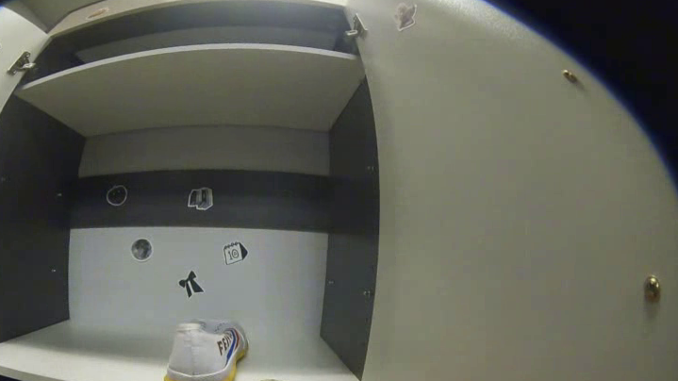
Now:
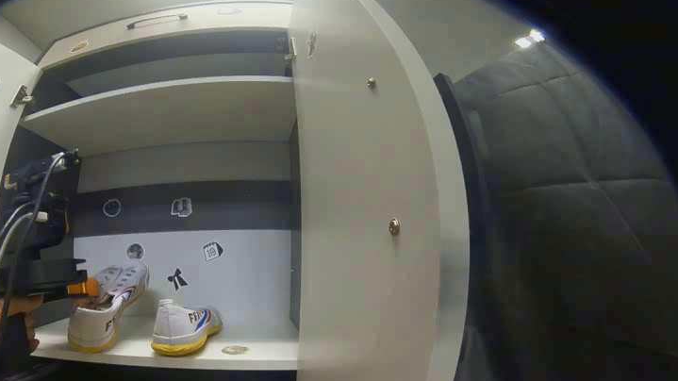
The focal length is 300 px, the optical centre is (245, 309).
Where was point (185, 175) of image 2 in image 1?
[206, 162]
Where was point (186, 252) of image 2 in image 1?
[202, 252]
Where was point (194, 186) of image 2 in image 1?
[216, 175]
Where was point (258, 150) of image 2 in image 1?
[294, 139]
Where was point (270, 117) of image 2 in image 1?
[314, 100]
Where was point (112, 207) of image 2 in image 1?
[117, 194]
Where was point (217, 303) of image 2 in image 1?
[239, 316]
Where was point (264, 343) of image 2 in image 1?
[302, 375]
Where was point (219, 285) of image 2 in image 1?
[240, 294]
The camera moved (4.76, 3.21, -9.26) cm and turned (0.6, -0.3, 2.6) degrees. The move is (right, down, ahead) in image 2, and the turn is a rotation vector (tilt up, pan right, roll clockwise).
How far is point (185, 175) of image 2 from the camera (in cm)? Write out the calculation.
In image 1: (206, 162)
Lens distortion: too large to triangulate
Depth ~ 57.8 cm
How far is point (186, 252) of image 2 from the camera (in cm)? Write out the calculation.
In image 1: (202, 252)
Lens distortion: too large to triangulate
Depth ~ 60.6 cm
